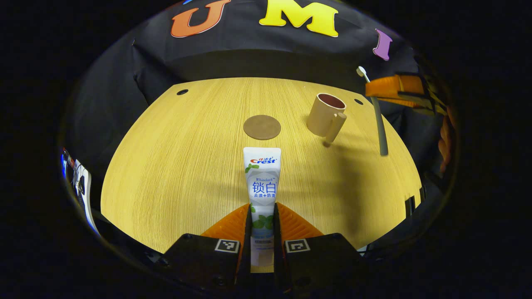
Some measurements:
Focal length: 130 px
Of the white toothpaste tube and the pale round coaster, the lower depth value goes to the white toothpaste tube.
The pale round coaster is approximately 9.3 cm in width.
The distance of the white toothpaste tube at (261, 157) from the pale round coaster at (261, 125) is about 21.6 cm.
